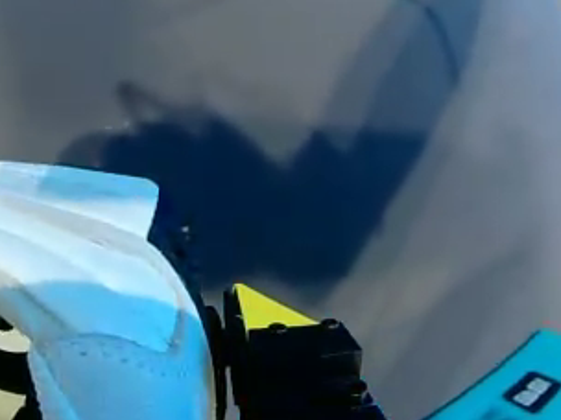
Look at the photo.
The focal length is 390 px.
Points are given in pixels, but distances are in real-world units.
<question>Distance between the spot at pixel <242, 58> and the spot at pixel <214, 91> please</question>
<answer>1.3 inches</answer>
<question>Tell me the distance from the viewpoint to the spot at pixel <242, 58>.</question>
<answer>10.7 inches</answer>
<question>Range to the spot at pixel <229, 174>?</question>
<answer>10.8 inches</answer>
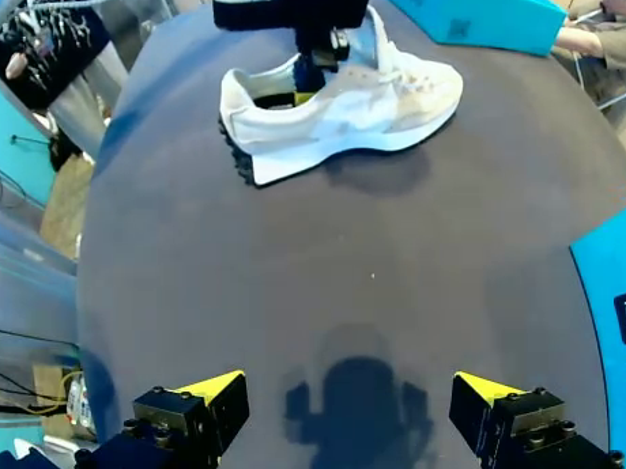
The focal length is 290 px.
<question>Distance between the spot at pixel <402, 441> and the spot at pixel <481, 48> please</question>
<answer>25.1 inches</answer>
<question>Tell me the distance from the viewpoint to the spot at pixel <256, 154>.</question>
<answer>11.1 inches</answer>
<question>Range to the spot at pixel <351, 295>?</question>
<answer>10.1 inches</answer>
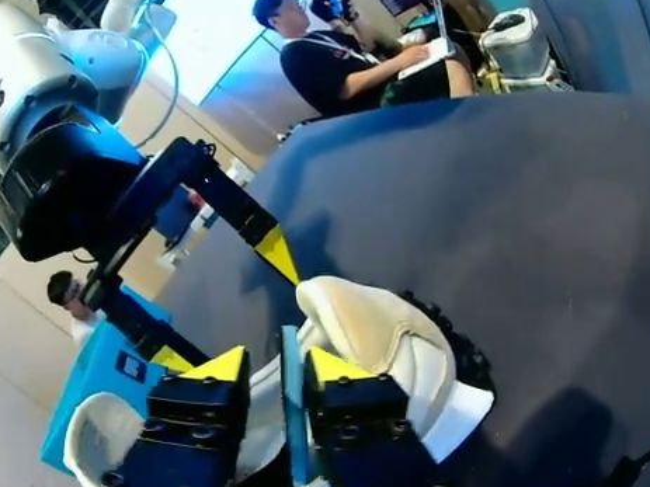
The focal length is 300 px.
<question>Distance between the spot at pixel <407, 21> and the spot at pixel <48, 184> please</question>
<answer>109.7 inches</answer>
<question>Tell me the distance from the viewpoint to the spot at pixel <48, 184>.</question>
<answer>2.9 inches</answer>
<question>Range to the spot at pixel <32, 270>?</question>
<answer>59.9 inches</answer>
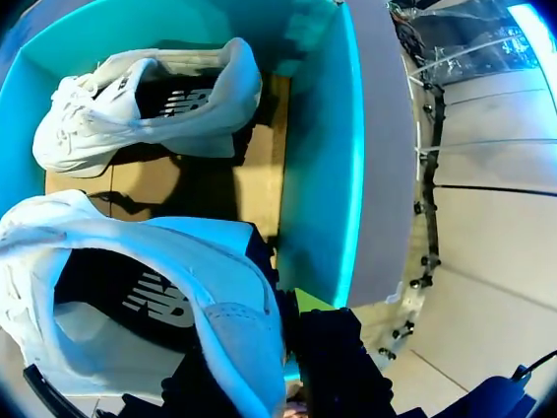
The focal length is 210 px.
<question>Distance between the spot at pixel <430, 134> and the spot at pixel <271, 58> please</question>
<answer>69.7 inches</answer>
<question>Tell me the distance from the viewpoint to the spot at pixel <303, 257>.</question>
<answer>6.8 inches</answer>
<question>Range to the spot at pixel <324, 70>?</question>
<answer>5.6 inches</answer>
